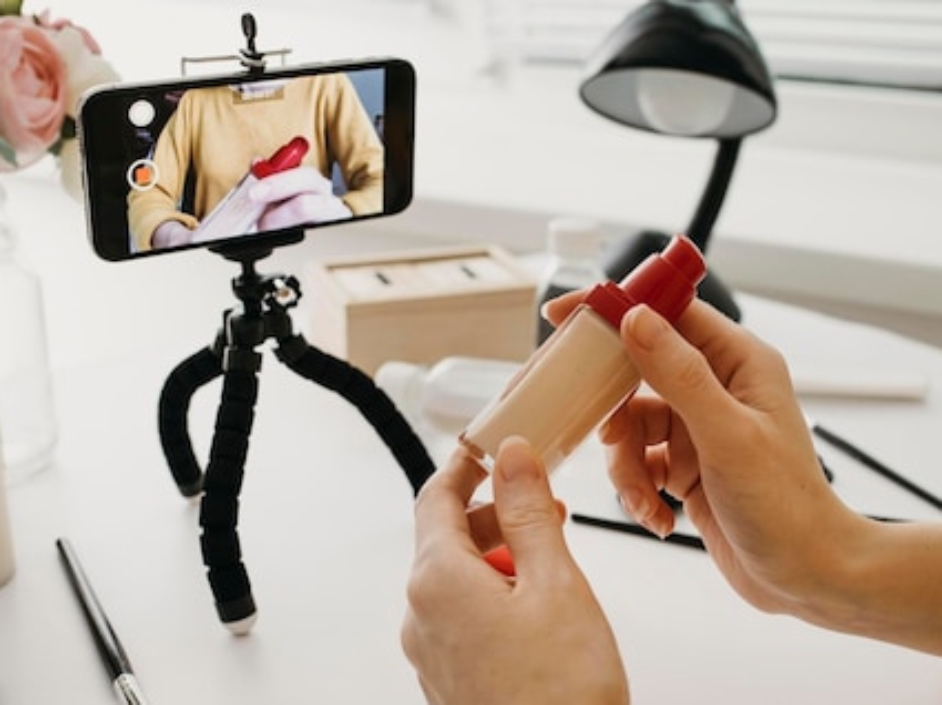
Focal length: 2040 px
approx. length of the foundation bottle at pixel (586, 362): 11.8 centimeters
the black tripod physical width: 11.6 centimeters
the smartphone width across: 7.1 centimeters
true width of the foundation bottle at pixel (586, 362): 3.8 centimeters
object length the smartphone: 13.3 centimeters
camera-to-black tripod distance: 86.5 centimeters
camera depth of the foundation bottle at pixel (586, 362): 79.2 centimeters
